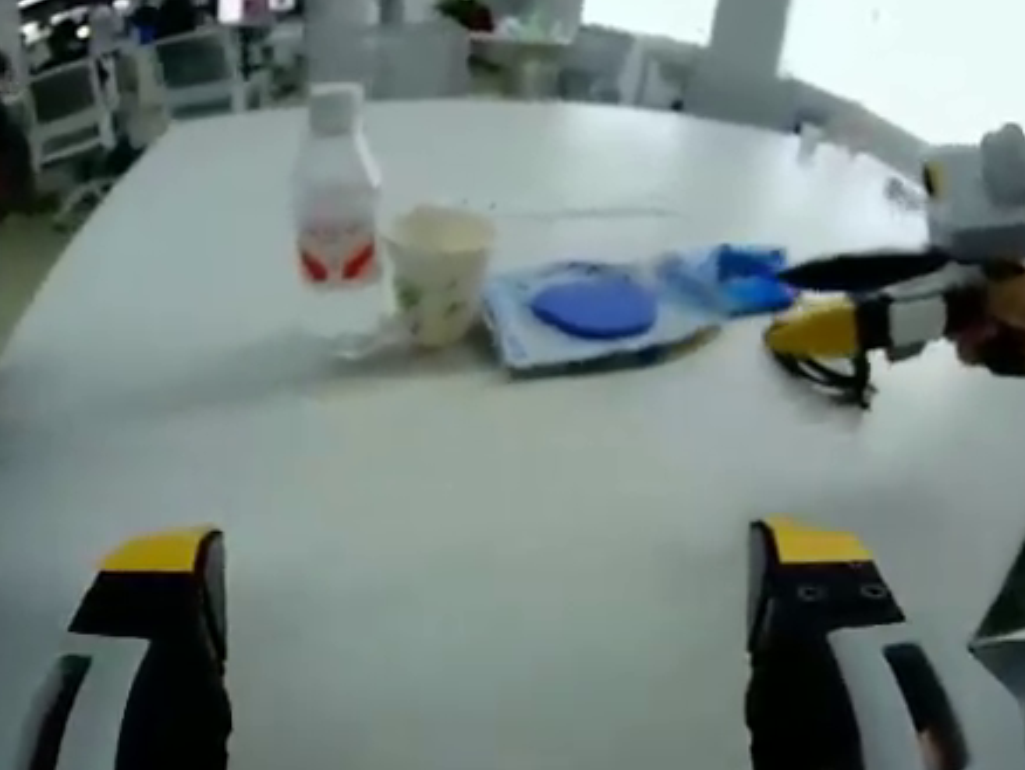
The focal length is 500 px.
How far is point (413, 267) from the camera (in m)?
0.305
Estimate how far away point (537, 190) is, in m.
0.602
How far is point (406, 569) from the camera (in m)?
0.214
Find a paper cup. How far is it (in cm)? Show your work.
Location: (436, 235)
Opposite edges: (438, 207), (438, 345)
Span in the image = 345 - 207 = 138 px
Actual span: about 9.5 cm
Distance = focal length * actual span / span in the image = 500 * 9.5 / 138 = 34.4 cm
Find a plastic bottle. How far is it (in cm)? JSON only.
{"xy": [338, 183], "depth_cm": 26.1}
